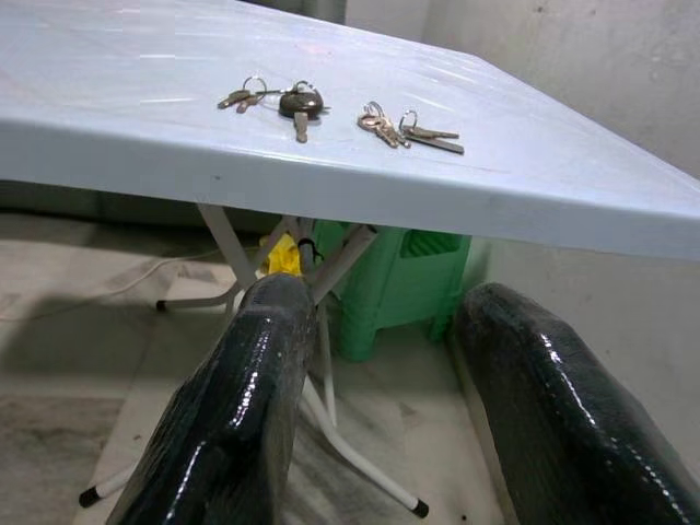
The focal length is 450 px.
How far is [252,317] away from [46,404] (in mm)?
1061

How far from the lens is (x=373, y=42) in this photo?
31.83 inches

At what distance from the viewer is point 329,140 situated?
1.076 feet

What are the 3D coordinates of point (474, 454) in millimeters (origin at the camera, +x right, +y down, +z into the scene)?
(266, 428, 979)

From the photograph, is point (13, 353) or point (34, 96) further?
point (13, 353)

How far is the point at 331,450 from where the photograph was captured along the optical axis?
92.3cm

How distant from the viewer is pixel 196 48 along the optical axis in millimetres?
497

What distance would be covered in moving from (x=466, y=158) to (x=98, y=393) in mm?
929

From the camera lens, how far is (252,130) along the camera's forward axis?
31.7cm

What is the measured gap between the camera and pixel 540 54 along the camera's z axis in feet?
3.253

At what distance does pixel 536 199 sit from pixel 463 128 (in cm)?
13.3

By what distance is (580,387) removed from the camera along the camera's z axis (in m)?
0.063

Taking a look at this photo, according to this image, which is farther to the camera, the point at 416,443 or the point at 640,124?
the point at 416,443

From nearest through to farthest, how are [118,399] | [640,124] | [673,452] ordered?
[673,452]
[640,124]
[118,399]

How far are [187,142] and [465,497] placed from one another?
89.4 centimetres

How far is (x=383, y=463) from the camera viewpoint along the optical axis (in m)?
0.922

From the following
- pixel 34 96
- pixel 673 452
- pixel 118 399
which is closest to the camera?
pixel 673 452

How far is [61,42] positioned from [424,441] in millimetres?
934

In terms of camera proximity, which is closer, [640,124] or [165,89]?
[165,89]

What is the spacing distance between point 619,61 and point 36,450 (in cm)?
127.7

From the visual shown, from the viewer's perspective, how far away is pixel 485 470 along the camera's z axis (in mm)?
953

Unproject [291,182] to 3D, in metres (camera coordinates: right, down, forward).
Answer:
(-0.041, -0.053, 0.294)

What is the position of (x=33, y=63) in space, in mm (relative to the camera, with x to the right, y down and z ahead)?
(-257, -158, 353)
